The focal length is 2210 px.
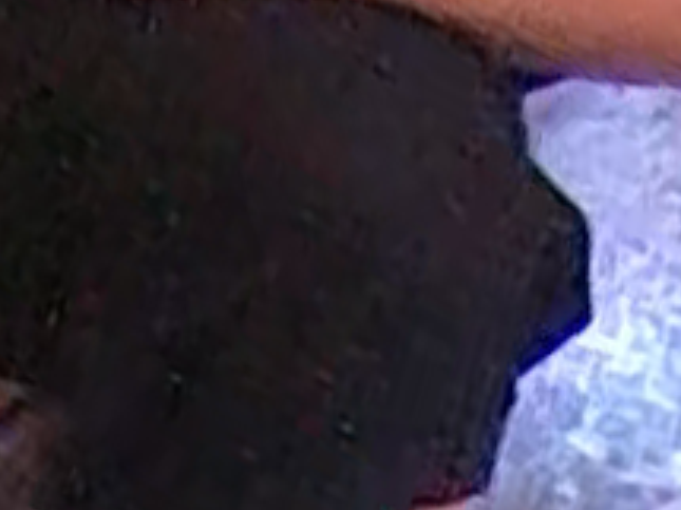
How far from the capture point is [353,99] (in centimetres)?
56.2

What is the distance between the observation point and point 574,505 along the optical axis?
107.6cm

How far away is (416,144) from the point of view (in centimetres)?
55.9

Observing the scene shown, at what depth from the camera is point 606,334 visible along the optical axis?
1163mm

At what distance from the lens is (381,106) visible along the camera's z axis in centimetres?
55.7

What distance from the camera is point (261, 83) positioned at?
57.7cm

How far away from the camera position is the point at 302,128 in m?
0.574
